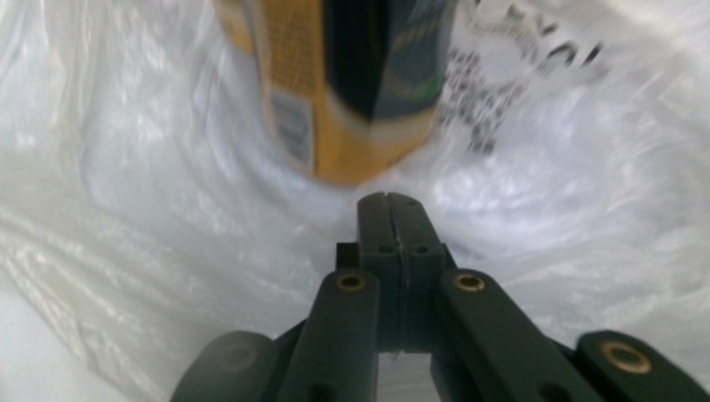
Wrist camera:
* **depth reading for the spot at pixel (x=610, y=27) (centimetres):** 15.2
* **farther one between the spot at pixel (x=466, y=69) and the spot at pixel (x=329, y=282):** spot at pixel (x=466, y=69)
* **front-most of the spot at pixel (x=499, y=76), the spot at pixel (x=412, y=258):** spot at pixel (x=412, y=258)
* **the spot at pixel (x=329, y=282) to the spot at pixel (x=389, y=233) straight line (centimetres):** 2.3
